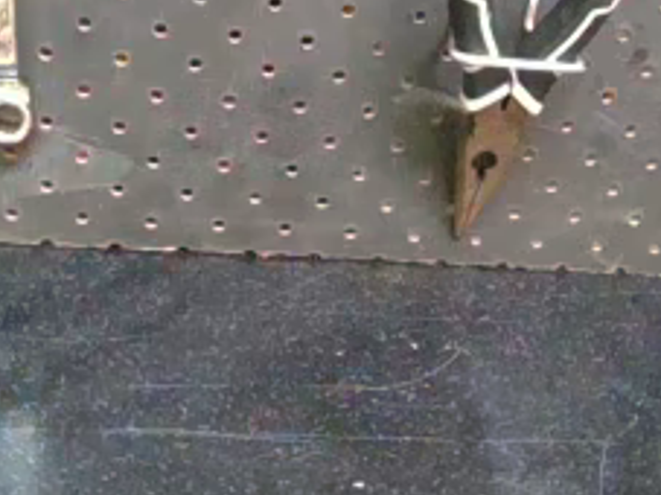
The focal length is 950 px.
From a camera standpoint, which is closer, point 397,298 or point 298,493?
point 298,493

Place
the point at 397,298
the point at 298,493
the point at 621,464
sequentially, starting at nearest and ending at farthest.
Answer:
the point at 298,493
the point at 621,464
the point at 397,298

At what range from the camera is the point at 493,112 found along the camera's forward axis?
0.33 m

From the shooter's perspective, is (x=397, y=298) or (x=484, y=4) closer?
(x=484, y=4)

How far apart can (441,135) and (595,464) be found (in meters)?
0.13

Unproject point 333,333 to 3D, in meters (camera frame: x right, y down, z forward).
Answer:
(0.001, 0.030, 0.347)

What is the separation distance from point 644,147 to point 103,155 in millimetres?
208

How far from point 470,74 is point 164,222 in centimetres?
13.0

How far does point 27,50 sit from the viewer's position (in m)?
0.32

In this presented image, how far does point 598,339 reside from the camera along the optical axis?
36.4 cm

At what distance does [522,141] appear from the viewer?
361 millimetres

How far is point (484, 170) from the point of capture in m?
0.36

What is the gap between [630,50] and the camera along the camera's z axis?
34.4 centimetres

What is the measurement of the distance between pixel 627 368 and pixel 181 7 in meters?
0.21

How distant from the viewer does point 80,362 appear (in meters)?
0.32

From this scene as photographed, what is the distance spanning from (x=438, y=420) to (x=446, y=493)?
0.03 metres

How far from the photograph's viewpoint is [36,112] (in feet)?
1.09

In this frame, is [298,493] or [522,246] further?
[522,246]

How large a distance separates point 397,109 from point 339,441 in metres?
0.12

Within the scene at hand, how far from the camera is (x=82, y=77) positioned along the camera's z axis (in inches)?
12.89

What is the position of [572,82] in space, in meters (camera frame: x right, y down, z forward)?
(0.090, -0.062, 0.349)

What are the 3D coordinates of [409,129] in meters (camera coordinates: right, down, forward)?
(0.030, -0.045, 0.352)

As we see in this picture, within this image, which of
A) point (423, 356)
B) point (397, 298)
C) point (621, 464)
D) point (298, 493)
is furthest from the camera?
point (397, 298)
